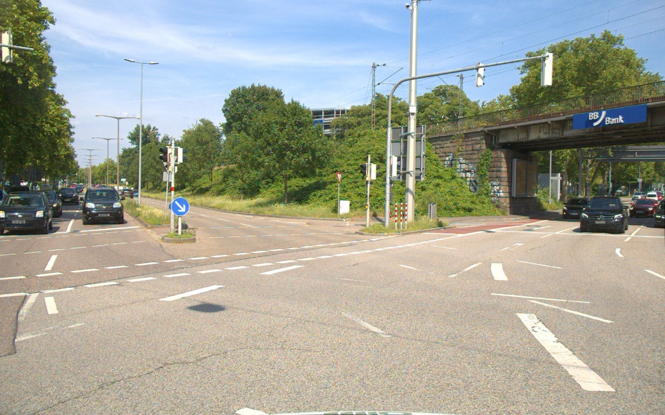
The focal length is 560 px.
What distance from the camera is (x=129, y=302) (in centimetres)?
828

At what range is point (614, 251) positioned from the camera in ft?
53.5

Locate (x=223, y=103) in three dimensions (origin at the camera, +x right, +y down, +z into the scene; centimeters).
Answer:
(-1541, -1290, 7523)

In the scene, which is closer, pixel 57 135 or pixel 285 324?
pixel 285 324

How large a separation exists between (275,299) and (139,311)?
1945 millimetres

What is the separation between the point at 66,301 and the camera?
8312 millimetres

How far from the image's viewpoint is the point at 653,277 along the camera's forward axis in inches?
438

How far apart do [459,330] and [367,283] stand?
11.5 ft

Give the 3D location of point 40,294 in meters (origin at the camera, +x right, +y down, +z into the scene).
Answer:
(-4.77, 1.39, 8.95)

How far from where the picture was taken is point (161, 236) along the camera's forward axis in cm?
1995

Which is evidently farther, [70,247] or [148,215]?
[148,215]

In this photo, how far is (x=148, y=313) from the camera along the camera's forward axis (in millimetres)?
7492

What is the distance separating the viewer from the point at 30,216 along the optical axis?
799 inches

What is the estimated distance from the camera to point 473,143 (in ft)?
144

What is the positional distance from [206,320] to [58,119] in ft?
163

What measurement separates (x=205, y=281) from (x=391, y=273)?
360cm

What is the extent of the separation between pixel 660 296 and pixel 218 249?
10.9m

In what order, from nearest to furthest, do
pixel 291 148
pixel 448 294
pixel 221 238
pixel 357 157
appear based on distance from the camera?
pixel 448 294 → pixel 221 238 → pixel 291 148 → pixel 357 157

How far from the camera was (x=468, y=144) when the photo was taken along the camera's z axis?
4465cm

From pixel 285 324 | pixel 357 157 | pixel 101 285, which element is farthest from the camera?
pixel 357 157

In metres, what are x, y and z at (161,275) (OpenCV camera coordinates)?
(-3.43, 1.33, 10.90)

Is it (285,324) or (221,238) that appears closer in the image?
(285,324)

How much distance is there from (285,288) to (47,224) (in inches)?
679
